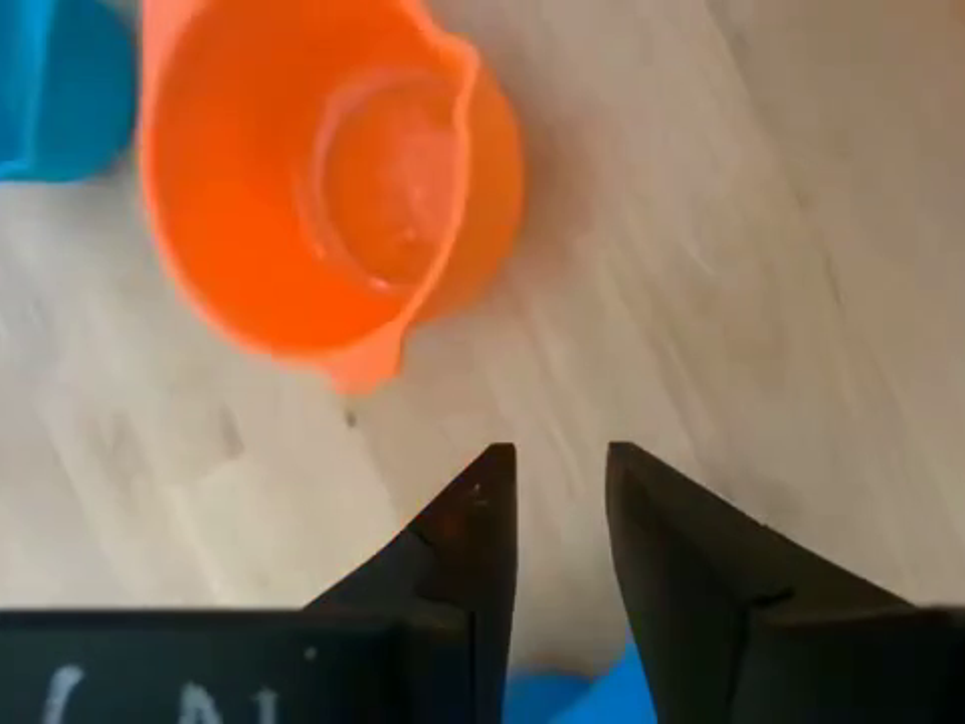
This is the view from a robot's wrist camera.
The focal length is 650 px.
Prompt: How far is the orange cup at pixel x=332, y=159 from me, looking through this camera (centimeters)?
Response: 19.1

Prompt: how much do we shift the wrist sideways to center the fingers on the orange cup at pixel x=332, y=159
Report lengths in centimeters.
Response: 6.0 to the left

Prompt: Relative to my fingertips, how far to the side is the light blue cup at pixel x=7, y=73 (centimeters)?
Response: 17.9 to the left

Prompt: How far away along the pointing direction is the light blue cup at pixel x=7, y=73 from the gripper fingertips (centimeters)?
Response: 14.3

